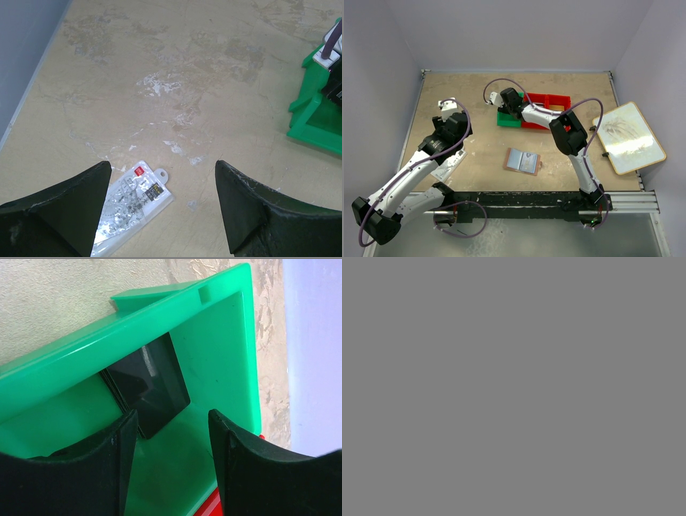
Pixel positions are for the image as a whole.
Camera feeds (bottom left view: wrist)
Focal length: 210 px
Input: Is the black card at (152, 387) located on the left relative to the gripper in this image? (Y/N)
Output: Y
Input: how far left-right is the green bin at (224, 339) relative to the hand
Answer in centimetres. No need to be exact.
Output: Right 3 centimetres
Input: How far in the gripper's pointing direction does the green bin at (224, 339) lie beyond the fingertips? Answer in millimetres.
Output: Roughly 19 millimetres
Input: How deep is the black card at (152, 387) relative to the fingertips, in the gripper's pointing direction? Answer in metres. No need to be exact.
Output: Roughly 0.03 metres
